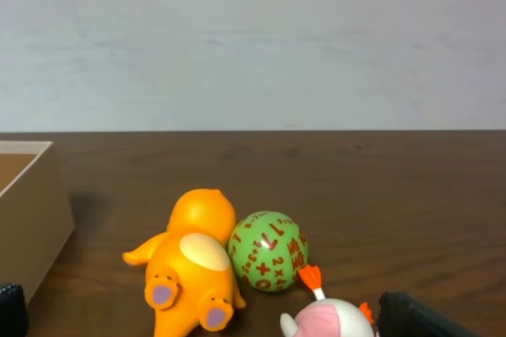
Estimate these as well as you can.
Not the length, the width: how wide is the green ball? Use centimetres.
5.7 centimetres.

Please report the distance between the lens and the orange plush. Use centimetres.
24.4 centimetres.

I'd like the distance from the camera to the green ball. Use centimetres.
28.1 centimetres.

